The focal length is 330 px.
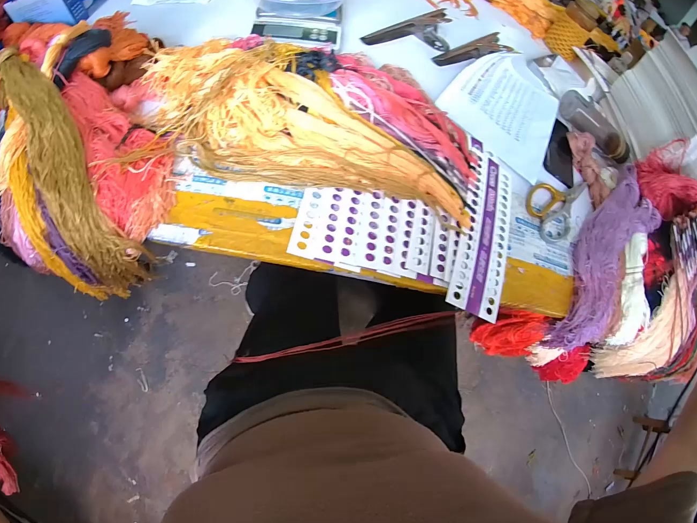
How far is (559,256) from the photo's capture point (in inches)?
18.45

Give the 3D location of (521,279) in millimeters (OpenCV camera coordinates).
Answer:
(250, 23, 426)

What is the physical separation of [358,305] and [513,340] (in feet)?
1.747

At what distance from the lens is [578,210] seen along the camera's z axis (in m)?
0.507

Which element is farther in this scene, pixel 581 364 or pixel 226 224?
pixel 581 364

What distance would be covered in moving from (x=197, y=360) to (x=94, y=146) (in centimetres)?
75.4

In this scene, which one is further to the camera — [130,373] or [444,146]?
[130,373]

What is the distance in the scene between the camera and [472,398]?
115.4cm

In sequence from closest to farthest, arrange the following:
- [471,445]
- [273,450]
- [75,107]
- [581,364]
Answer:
[273,450]
[75,107]
[581,364]
[471,445]

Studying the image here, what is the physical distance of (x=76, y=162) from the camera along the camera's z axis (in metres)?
0.274

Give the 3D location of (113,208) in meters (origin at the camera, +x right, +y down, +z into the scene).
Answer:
(-0.266, -0.066, 0.305)

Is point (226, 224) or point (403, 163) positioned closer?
point (226, 224)

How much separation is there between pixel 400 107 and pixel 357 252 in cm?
21.6

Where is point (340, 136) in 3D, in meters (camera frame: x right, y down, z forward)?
(-0.006, -0.158, 0.398)

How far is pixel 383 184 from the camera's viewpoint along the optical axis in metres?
0.407

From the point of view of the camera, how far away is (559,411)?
1391 mm

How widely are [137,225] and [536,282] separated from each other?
1.773 feet

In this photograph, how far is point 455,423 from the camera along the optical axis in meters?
0.420

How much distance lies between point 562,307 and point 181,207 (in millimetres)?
567

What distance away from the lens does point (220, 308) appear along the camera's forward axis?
3.114 ft

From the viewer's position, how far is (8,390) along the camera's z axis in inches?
26.62

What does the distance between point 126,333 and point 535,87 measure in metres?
1.331

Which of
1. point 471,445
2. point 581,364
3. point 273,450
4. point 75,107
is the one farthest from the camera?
point 471,445
